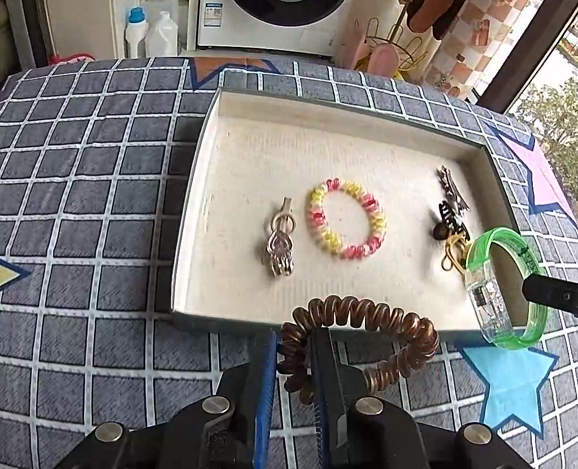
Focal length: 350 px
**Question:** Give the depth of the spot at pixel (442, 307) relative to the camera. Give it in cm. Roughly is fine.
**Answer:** Close to 26 cm.

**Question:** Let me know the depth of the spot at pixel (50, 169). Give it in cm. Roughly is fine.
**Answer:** 26 cm.

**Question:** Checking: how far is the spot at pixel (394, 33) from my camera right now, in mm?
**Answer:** 1195 mm.

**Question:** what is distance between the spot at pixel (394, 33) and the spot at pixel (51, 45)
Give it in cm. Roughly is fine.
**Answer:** Just about 124 cm.

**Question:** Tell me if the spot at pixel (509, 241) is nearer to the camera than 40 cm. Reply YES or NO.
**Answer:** YES

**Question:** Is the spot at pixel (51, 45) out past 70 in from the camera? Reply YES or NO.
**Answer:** NO

